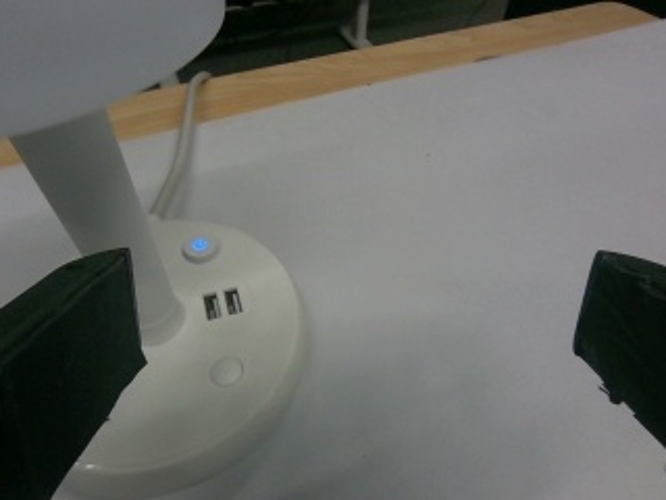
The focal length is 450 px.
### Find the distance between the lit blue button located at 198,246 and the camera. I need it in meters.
The camera is 0.200 m from the lit blue button located at 198,246.

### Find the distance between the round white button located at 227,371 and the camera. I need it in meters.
The camera is 0.163 m from the round white button located at 227,371.

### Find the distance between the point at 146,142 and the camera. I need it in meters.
The camera is 0.300 m from the point at 146,142.

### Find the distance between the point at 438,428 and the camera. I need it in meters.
The camera is 0.182 m from the point at 438,428.

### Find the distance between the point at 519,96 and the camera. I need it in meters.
The camera is 0.356 m from the point at 519,96.

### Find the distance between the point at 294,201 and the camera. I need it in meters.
The camera is 0.269 m from the point at 294,201.

